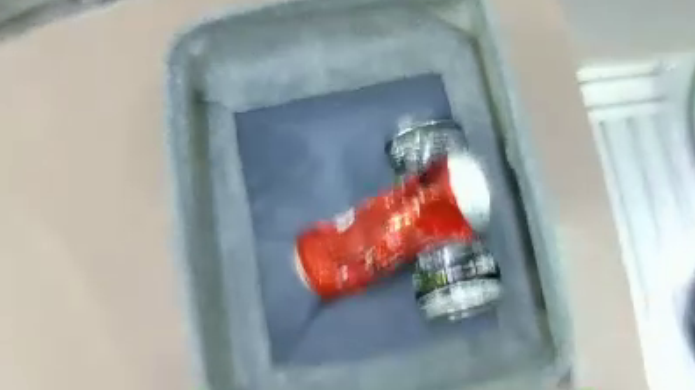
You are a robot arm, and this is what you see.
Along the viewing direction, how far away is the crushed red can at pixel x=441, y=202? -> 385 millimeters.
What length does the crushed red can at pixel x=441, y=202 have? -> 132 millimeters.
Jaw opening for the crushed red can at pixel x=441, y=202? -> 44 millimeters.
